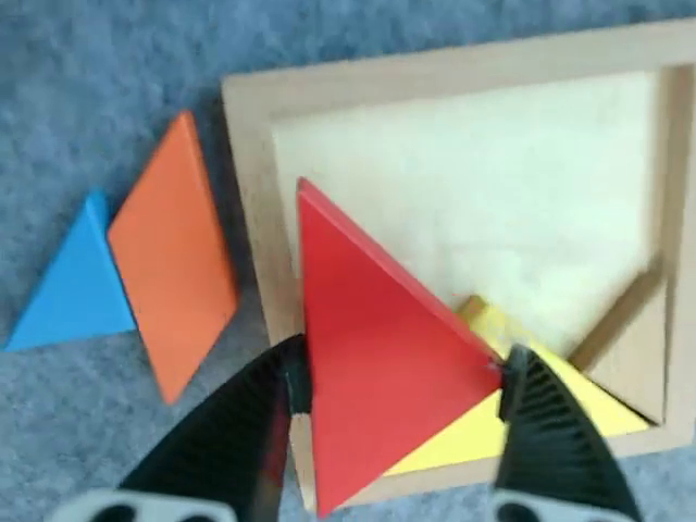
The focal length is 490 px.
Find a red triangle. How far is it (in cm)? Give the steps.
Position in the image: (374, 338)
Opposite edges: (309, 346), (474, 335)
Apparent size = √((474 − 309)² + (346 − 335)²) = 165 px
Real size ≈ 3.8 cm
Depth = focal length × real size / apparent size = 490 × 3.8 / 165 = 11.3 cm
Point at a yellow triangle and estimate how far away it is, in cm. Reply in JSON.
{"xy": [489, 426], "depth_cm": 14.4}
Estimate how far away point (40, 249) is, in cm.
12.4
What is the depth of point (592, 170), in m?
0.130
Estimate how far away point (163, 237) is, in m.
0.115
